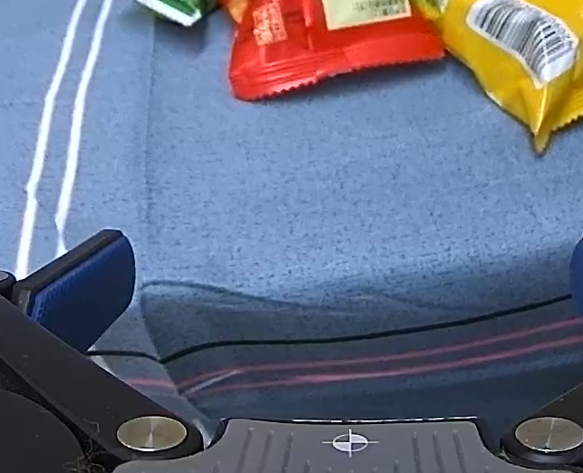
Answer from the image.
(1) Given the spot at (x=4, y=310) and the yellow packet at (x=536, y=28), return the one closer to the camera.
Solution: The spot at (x=4, y=310)
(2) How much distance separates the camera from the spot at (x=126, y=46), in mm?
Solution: 288 millimetres
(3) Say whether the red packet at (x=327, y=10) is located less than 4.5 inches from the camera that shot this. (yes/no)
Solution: No
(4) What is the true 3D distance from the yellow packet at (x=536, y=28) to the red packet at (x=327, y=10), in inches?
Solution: 3.2 inches
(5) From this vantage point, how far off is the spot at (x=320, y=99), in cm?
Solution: 25.7 centimetres
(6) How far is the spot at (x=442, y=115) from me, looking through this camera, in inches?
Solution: 9.7 inches
